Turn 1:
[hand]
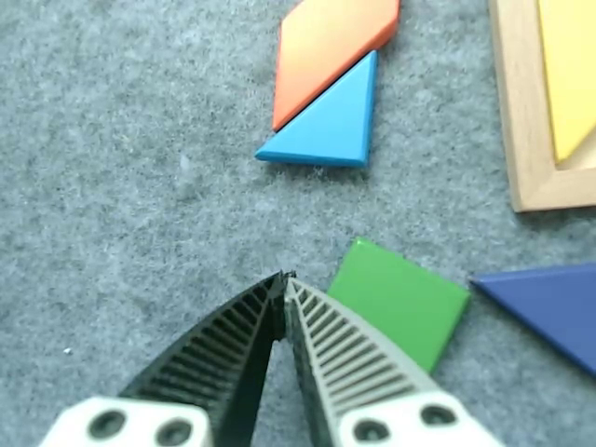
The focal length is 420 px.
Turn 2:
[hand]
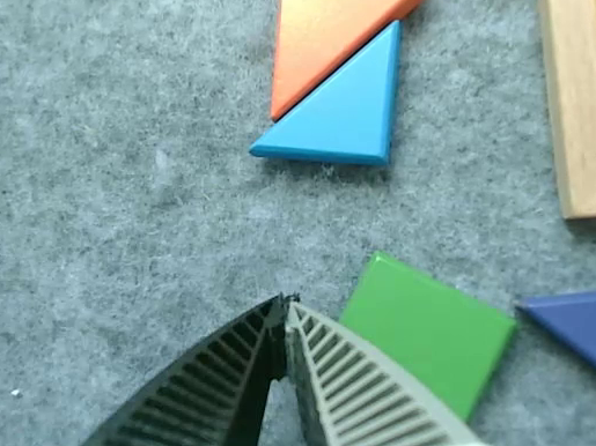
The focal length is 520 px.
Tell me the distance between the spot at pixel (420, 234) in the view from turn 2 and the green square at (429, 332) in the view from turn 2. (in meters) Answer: 0.024
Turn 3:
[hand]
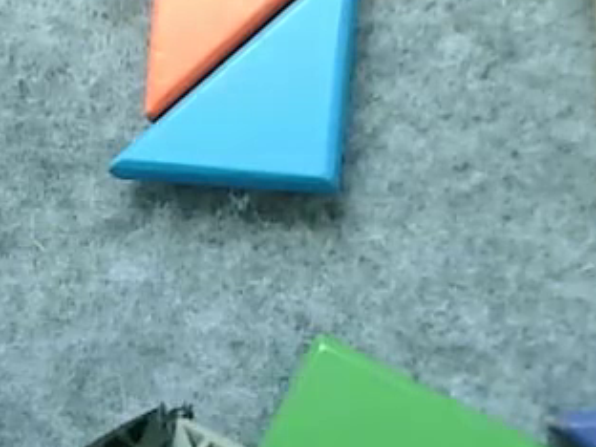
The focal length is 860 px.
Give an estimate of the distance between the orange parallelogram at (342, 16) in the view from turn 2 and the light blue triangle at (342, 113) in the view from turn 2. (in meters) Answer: 0.024
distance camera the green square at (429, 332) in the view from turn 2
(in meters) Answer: 0.118
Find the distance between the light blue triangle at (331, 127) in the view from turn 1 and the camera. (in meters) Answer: 0.125
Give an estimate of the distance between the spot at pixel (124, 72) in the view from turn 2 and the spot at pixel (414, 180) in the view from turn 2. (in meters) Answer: 0.084
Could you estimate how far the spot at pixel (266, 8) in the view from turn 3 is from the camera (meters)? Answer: 0.130
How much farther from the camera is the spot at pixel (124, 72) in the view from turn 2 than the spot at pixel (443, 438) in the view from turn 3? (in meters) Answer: 0.027
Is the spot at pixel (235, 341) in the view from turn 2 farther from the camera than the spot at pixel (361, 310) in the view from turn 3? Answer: Nope.
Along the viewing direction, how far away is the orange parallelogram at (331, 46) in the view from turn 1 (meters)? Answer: 0.126
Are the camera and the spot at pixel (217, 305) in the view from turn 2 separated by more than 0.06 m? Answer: Yep.
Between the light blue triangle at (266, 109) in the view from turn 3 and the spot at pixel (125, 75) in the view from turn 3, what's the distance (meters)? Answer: 0.026
